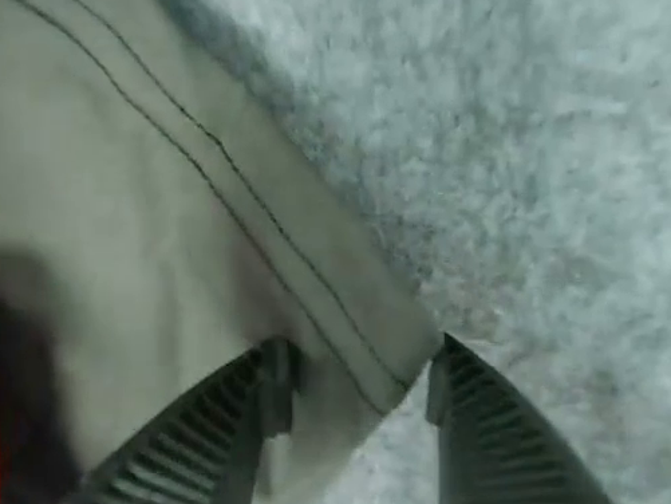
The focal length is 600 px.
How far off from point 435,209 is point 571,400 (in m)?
0.055

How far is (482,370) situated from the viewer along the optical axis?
0.113 meters

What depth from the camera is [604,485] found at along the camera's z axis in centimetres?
14.5

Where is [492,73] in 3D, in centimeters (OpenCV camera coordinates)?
(3.2, -3.6, 12.4)

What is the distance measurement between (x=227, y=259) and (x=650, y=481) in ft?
0.368

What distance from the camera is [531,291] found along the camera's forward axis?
0.134 meters

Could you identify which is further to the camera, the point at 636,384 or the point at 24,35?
the point at 636,384

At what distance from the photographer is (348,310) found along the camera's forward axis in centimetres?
12.4

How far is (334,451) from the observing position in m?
0.131

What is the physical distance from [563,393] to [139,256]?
9.9 cm

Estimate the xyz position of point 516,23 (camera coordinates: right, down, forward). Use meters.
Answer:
(0.036, -0.045, 0.122)

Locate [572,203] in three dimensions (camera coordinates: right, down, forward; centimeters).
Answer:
(5.0, -1.0, 13.0)

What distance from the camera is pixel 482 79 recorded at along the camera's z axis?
12.4 centimetres

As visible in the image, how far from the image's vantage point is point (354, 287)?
0.124 m

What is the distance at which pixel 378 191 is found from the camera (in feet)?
0.422

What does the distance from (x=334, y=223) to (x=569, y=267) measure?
5.3cm

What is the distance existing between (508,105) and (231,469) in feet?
0.289

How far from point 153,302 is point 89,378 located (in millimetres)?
23

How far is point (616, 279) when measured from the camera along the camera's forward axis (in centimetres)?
13.3
